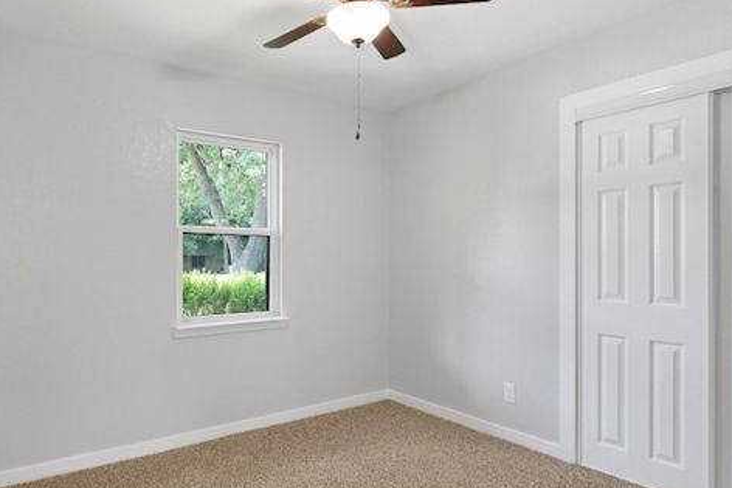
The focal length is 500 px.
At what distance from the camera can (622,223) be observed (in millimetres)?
2959

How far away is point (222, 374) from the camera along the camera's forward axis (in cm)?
336

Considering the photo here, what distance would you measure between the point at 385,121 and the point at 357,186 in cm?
66

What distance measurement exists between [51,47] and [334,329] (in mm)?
2705

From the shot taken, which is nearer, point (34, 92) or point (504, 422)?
point (34, 92)

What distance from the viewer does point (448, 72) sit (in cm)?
355

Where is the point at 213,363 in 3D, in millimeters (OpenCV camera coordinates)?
(-1058, 824, 3321)

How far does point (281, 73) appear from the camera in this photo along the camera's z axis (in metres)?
3.46

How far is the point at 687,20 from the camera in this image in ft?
8.94

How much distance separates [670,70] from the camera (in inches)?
109

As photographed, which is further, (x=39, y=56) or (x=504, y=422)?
(x=504, y=422)

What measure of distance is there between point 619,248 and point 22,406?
345 centimetres

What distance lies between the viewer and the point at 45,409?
2629mm

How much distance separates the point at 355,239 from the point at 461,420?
163cm

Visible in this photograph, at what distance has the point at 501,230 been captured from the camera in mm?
3535

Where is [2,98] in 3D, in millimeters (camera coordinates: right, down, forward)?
(-1970, -790, 2555)

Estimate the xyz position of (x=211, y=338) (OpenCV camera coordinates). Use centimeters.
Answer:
(-107, 65, 333)

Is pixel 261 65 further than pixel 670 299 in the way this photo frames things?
Yes

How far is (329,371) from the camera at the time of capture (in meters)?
3.98

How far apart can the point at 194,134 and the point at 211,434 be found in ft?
6.75

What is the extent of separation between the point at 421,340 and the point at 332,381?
2.61ft
